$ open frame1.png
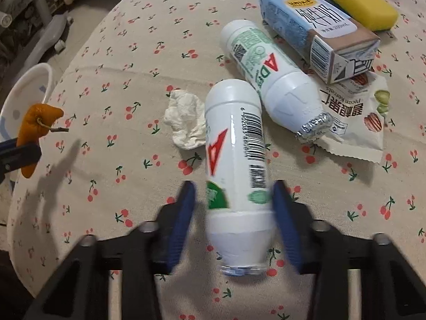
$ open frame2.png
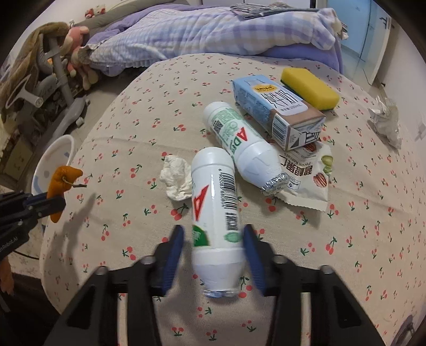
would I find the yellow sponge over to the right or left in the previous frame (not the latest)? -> right
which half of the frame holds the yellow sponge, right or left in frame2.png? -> right
